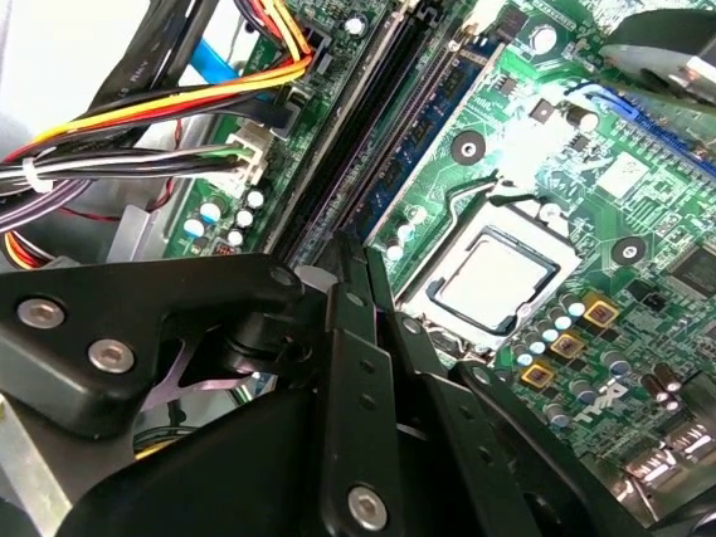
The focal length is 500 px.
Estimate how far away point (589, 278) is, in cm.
19.5
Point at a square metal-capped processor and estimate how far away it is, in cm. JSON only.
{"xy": [495, 269], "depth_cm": 19.1}
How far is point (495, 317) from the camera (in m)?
0.201
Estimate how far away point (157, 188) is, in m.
0.203
